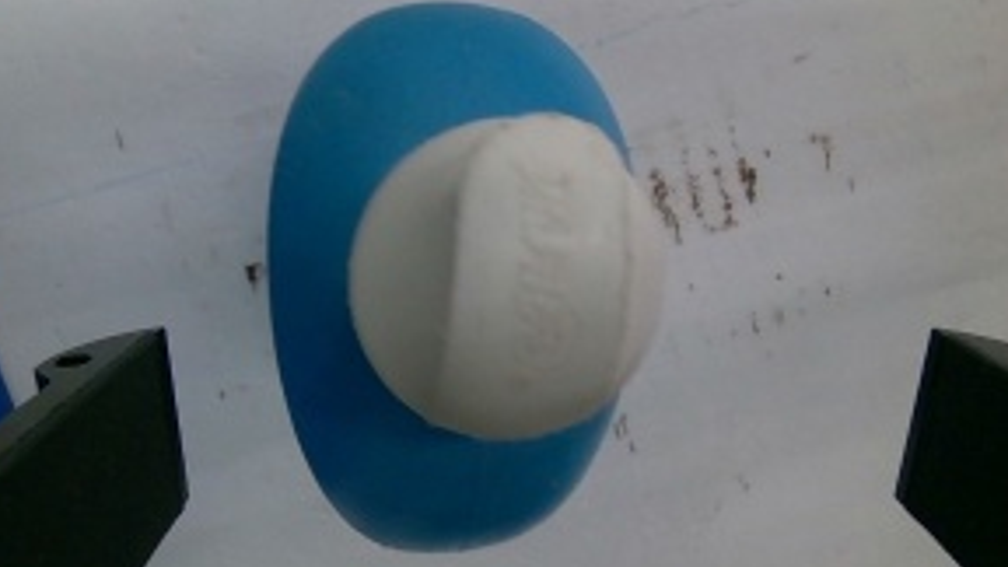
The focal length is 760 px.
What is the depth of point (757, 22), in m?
0.272
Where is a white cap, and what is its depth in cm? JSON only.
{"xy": [505, 260], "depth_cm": 6.7}
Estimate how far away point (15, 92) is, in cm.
23.2
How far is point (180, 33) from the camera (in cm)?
23.8
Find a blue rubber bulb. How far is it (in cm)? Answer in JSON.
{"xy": [439, 68], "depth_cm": 9.3}
